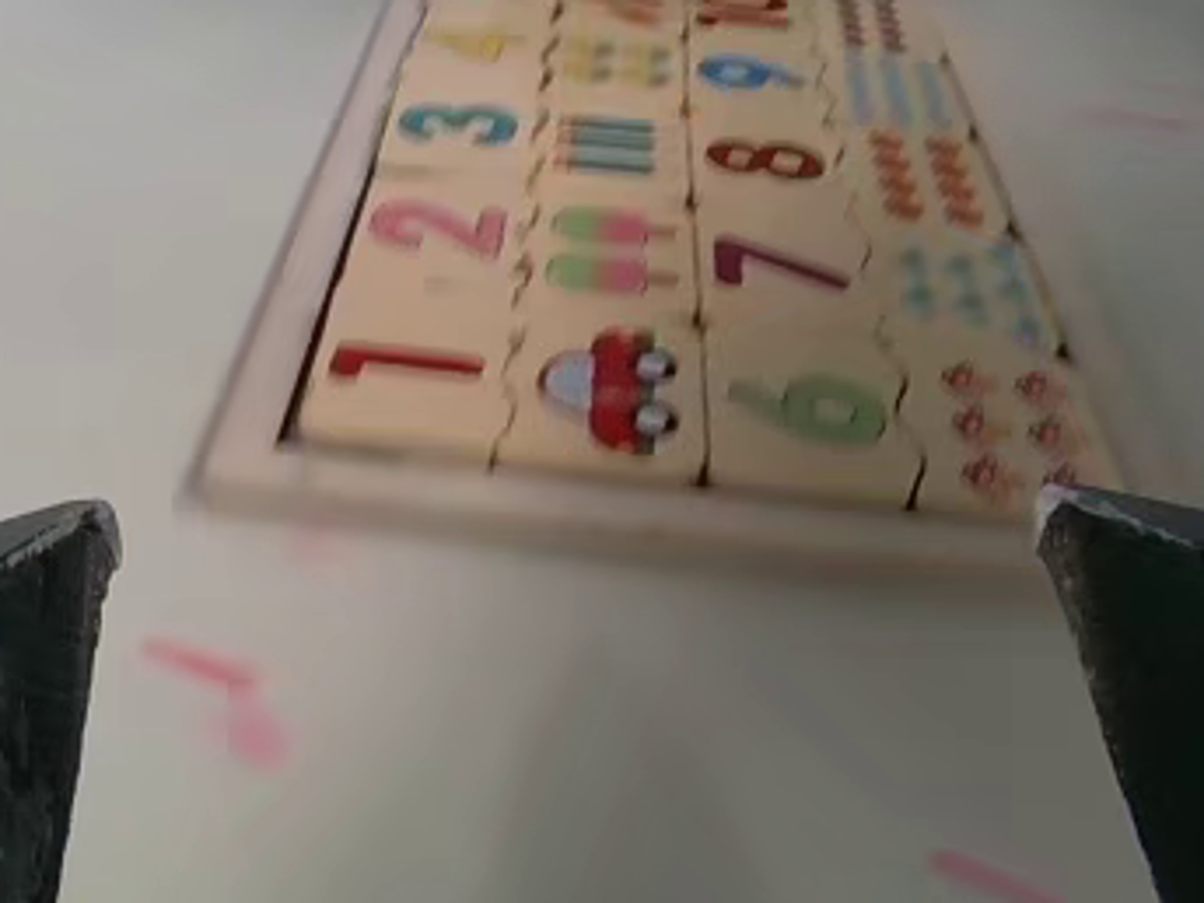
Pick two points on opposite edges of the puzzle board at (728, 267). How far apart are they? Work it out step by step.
Real span ~ 12.3 cm
Opposite edges: (298, 225), (1051, 300)
Span in pixels = sqrt((1051 - 298)**2 + (300 - 225)**2) = 757 px
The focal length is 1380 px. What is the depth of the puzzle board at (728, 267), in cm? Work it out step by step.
Depth = focal length * real span / span in pixels = 1380 * 12.3 / 757 = 22.4 cm
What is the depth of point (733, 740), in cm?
15.1
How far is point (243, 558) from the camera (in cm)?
16.9
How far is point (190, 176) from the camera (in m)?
0.244
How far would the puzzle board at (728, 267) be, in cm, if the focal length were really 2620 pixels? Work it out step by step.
Depth = focal length * real span / span in pixels = 2620 * 12.3 / 757 = 42.6 cm
